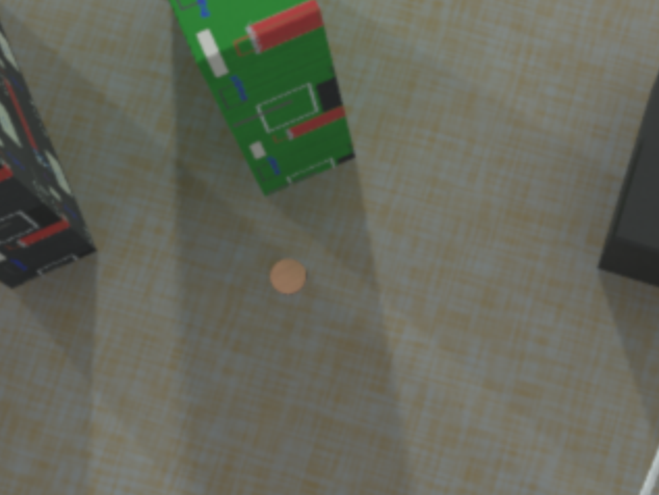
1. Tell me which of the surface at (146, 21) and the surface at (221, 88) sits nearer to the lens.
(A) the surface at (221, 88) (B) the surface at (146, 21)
A
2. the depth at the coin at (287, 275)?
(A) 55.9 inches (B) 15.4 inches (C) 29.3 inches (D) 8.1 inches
C
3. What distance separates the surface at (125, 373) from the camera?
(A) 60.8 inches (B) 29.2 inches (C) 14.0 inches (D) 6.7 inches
B
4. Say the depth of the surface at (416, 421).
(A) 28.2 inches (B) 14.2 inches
A
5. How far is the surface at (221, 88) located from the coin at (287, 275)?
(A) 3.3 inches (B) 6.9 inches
B
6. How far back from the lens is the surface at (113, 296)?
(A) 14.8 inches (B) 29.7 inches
B
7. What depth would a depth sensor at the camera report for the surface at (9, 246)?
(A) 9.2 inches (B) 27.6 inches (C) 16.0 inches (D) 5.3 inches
B
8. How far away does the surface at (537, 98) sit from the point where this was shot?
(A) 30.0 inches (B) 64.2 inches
A
